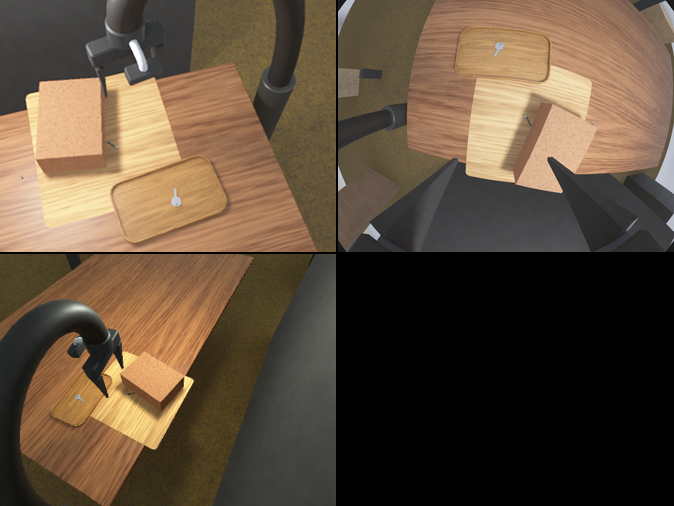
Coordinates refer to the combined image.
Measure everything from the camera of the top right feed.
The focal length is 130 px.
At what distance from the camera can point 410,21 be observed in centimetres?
70.0

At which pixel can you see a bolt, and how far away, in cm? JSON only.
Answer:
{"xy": [527, 119], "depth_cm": 33.0}

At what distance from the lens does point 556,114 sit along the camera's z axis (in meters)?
0.26

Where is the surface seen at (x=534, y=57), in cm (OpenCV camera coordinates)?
(7.5, -18.4, 29.7)

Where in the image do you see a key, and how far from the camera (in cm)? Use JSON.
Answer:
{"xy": [499, 47], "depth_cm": 28.6}

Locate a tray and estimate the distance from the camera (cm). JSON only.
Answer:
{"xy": [510, 61], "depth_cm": 29.9}

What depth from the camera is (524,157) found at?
30.6 cm

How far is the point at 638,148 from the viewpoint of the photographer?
0.39 metres

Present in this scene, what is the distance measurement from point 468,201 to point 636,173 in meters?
2.61

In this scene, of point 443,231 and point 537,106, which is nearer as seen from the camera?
point 537,106

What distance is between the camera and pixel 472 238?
0.36 meters

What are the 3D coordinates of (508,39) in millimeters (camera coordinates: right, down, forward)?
(6, -233, 284)

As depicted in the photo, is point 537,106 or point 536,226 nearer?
point 537,106

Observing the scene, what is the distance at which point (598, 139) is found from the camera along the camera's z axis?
36.2 cm

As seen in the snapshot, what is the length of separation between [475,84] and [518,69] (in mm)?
119

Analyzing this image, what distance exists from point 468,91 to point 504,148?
7.31 inches

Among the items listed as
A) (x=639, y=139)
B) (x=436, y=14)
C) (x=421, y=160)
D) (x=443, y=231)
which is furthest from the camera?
(x=421, y=160)

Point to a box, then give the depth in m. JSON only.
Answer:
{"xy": [554, 141], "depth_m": 0.270}

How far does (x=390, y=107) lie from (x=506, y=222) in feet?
2.25

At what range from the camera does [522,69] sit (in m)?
0.30

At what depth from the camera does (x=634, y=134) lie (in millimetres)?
371
